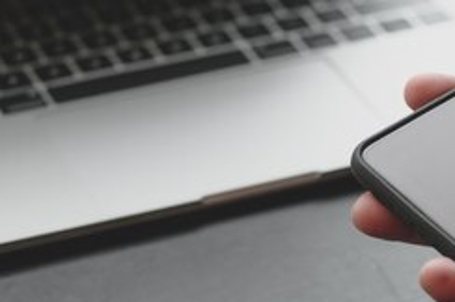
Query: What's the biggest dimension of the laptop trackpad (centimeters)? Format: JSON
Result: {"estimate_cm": 13.5}
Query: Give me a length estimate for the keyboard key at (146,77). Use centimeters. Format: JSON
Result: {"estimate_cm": 8.9}
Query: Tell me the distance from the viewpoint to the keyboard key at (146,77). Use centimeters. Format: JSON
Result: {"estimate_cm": 103.8}
